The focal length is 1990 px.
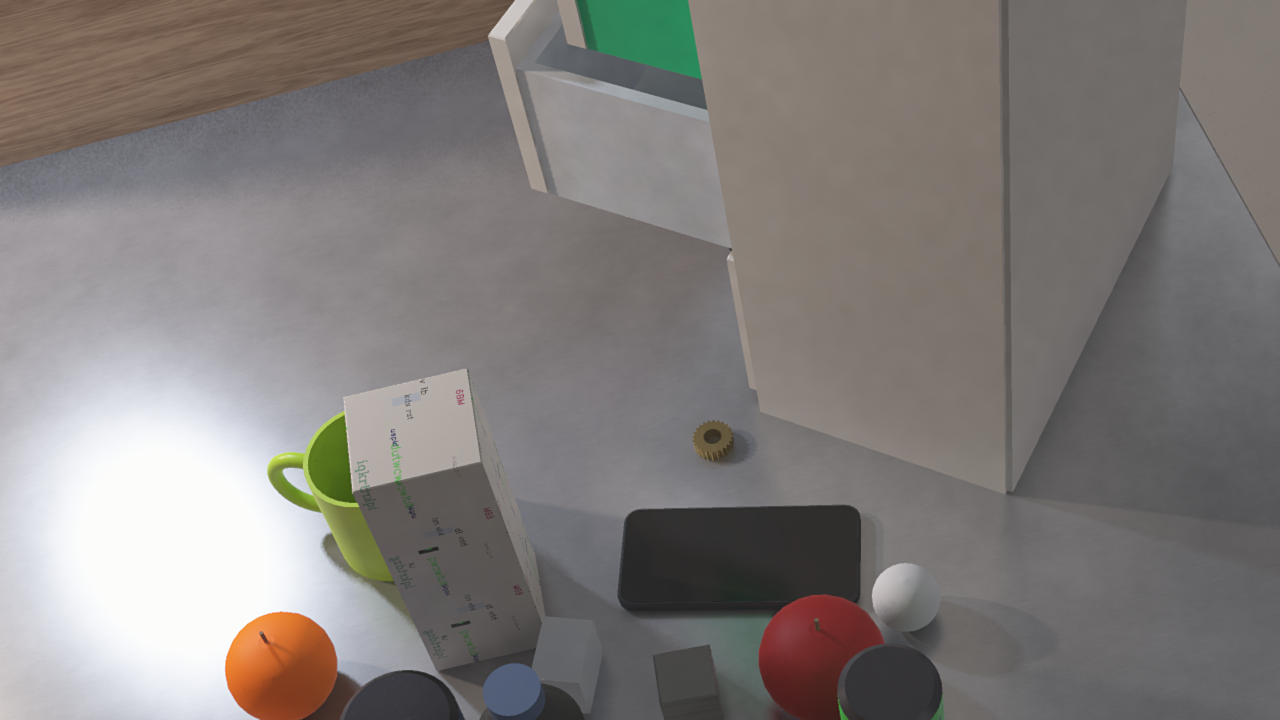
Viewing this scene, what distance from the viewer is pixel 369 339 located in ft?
4.528

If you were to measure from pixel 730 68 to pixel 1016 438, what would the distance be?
1.006 ft

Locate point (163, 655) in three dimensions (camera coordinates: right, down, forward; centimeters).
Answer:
(-29.8, 18.5, 124.5)

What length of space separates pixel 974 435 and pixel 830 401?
3.83 inches

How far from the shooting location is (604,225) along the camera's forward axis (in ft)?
4.634

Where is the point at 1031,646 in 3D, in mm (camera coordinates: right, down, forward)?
(228, 167, 1158)

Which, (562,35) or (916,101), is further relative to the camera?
(562,35)

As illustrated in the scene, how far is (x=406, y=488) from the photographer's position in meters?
1.062

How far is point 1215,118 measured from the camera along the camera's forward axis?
255.3cm

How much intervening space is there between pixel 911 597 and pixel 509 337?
1.181ft

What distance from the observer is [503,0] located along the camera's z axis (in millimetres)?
1523

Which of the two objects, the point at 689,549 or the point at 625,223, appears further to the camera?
the point at 625,223

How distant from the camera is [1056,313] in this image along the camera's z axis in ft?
3.889

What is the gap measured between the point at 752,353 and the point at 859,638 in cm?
21.4

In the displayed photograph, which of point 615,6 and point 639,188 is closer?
point 615,6

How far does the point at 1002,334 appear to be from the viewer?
3.612 ft

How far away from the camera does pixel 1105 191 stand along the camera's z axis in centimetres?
120.4
